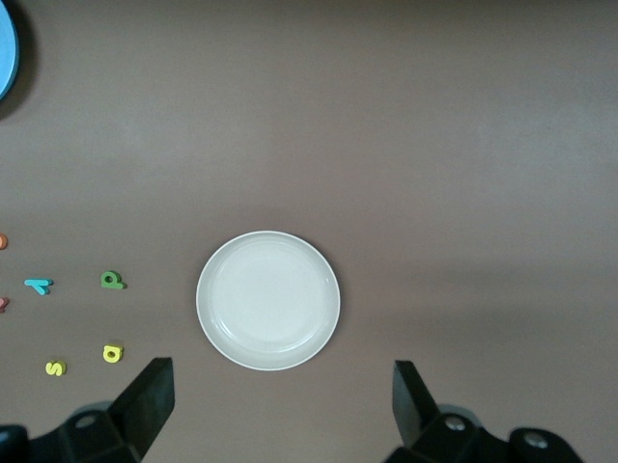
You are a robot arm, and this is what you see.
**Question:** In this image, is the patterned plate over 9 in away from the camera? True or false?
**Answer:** I can't see the patterned plate here.

**Question:** Where in the image do you see the beige plate, and how far from the camera (in inches)?
**Answer:** <268, 301>, 21.0 in

